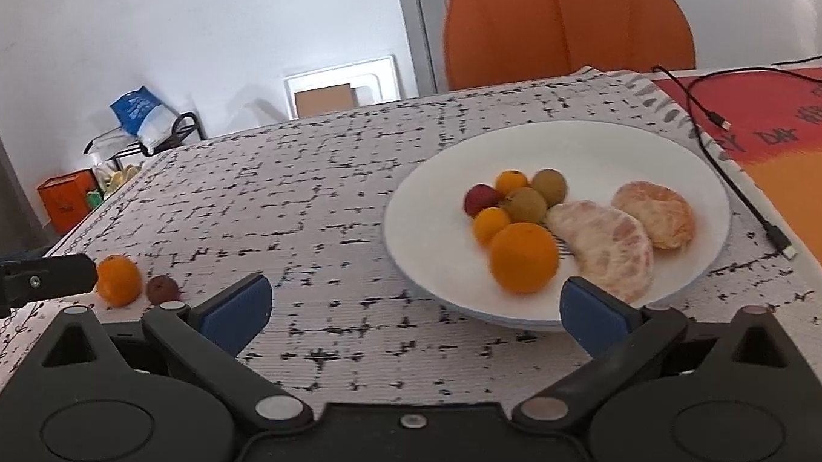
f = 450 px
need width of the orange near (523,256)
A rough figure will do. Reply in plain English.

The width across the orange near (523,256) works out to 36 millimetres.

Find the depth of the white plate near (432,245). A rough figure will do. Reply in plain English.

The depth of the white plate near (432,245) is 270 millimetres.

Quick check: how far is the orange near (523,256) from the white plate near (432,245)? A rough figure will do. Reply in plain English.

The distance separating the orange near (523,256) and the white plate near (432,245) is roughly 64 millimetres.

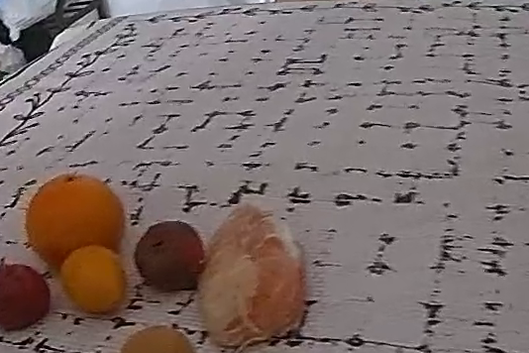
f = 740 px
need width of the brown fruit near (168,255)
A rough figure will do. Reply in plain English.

The width across the brown fruit near (168,255) works out to 27 millimetres.

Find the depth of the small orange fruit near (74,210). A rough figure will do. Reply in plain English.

The depth of the small orange fruit near (74,210) is 285 millimetres.

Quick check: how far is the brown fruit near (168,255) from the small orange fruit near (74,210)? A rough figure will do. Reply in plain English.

The distance separating the brown fruit near (168,255) and the small orange fruit near (74,210) is roughly 45 millimetres.

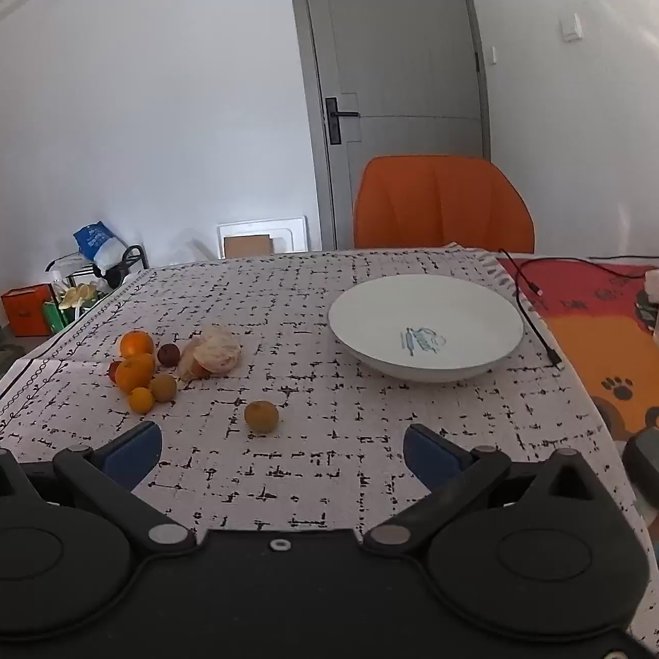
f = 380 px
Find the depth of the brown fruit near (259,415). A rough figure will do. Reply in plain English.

The depth of the brown fruit near (259,415) is 301 millimetres.

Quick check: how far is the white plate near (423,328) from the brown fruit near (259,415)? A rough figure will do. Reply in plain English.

The distance separating the white plate near (423,328) and the brown fruit near (259,415) is roughly 220 millimetres.

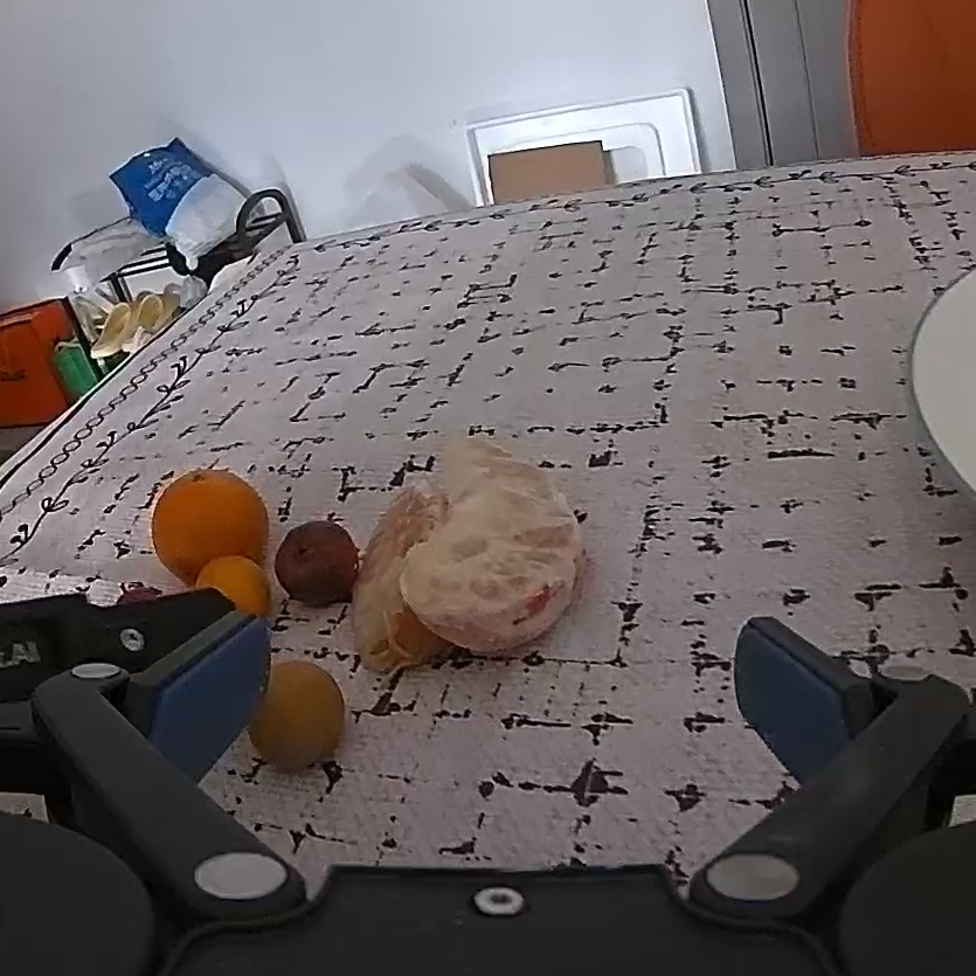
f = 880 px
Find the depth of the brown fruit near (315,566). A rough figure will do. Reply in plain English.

The depth of the brown fruit near (315,566) is 259 millimetres.

